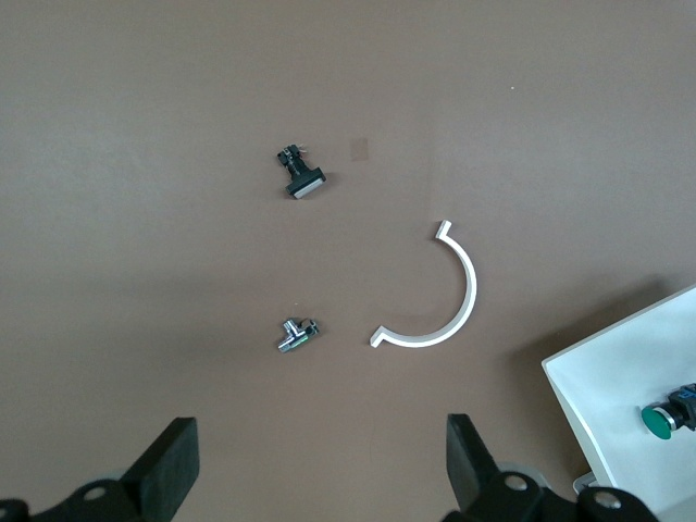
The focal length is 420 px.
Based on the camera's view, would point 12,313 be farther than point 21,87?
Yes

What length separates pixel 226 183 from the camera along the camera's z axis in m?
0.560

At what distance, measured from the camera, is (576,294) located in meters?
0.577

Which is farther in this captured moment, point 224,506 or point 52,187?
point 224,506

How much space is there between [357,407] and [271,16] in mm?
534

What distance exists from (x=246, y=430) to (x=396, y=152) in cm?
44.0

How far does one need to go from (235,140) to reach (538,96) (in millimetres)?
402

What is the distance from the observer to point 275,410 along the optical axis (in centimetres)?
59.7

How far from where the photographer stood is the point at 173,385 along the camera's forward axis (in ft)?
1.944

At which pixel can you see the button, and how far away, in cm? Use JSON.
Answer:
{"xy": [661, 421], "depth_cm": 49.5}

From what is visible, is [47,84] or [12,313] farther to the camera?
[12,313]

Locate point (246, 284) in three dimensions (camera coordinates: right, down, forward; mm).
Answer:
(-143, 25, 576)

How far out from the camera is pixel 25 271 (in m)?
0.574

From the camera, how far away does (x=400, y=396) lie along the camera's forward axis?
59.4 cm

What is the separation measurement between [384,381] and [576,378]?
245 millimetres

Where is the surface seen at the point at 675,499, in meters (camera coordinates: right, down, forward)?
(0.412, 0.297, 0.533)

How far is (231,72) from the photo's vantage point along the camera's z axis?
0.544 m

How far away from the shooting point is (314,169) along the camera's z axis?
1.777 ft
